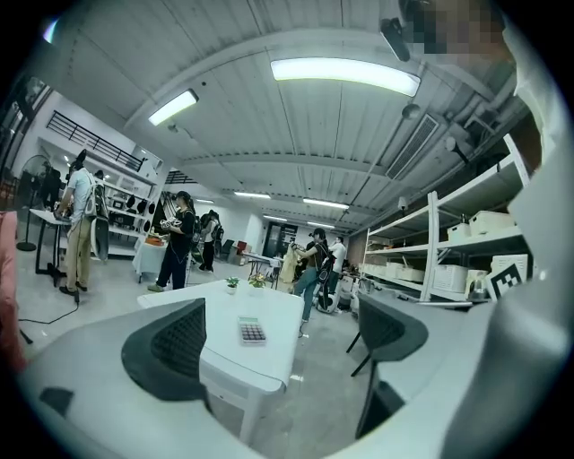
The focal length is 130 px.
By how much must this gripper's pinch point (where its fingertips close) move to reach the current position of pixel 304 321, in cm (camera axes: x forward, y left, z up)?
(197.4, -32.2, -149.7)

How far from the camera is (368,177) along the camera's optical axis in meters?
2.483

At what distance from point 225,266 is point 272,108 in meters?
4.716

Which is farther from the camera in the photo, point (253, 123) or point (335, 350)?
point (253, 123)

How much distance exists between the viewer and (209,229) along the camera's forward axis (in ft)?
10.505

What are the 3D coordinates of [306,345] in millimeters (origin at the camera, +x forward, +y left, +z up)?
(1435, -269, -1468)

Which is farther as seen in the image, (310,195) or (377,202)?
(310,195)

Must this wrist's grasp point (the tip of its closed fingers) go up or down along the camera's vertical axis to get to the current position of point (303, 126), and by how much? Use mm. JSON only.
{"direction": "up", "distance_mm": 1625}

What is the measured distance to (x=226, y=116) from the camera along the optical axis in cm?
167.5

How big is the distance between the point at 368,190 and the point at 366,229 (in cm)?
229.4

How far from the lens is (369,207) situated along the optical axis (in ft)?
12.579

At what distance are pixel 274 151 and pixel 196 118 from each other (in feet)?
5.194

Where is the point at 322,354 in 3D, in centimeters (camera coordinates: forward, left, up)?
(128.0, -45.0, -149.3)

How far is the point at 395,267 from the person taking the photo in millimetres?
1535

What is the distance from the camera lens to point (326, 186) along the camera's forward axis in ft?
10.773

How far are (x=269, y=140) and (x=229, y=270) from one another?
3927 mm

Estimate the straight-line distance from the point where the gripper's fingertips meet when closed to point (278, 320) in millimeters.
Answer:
594

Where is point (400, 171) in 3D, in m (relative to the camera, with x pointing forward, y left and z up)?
(1.588, -1.741, 0.914)

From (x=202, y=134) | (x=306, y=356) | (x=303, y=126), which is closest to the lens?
(x=306, y=356)

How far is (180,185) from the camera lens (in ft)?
16.534

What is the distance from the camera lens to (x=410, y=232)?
193.3 centimetres

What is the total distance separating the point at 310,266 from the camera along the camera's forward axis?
2.149 meters

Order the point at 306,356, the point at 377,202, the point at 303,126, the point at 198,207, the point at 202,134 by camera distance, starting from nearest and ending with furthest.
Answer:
the point at 306,356, the point at 303,126, the point at 202,134, the point at 377,202, the point at 198,207

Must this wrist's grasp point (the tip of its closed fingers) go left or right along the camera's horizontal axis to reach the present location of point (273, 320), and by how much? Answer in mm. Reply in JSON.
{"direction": "left", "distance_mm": 61}

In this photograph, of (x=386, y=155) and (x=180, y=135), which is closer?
(x=386, y=155)

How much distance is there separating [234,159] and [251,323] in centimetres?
318.9

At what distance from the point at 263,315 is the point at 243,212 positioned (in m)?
4.754
